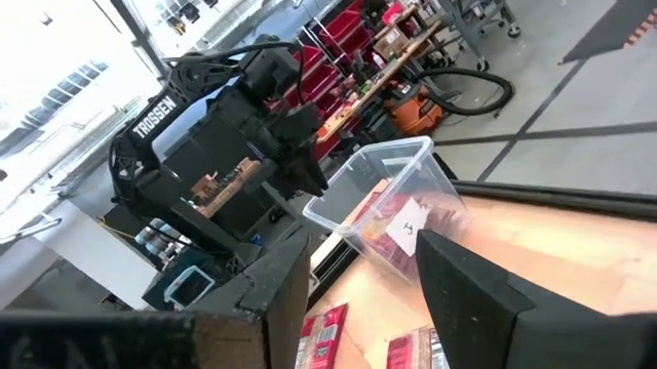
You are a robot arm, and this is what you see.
Query: Compute the depth of pixel (433,238) in camera coordinates. Tell me briefly.
Result: About 10 centimetres.
Query: Compute the depth of pixel (4,29) in camera coordinates. Tell me briefly.
Result: About 261 centimetres.
Query: Compute the depth of pixel (124,57) in camera coordinates. Tell me briefly.
Result: About 359 centimetres.
Query: Compute the depth of pixel (236,37) in camera coordinates. Tell me briefly.
Result: About 448 centimetres.
Query: Compute the depth of pixel (458,99) in camera coordinates. Tell me briefly.
Result: About 330 centimetres.
Query: Compute the depth of pixel (56,162) in camera coordinates. Tell me briefly.
Result: About 369 centimetres.
Query: What's the distance between pixel (16,96) and pixel (4,29)? Tell me briefly.
Result: 73 centimetres or so.
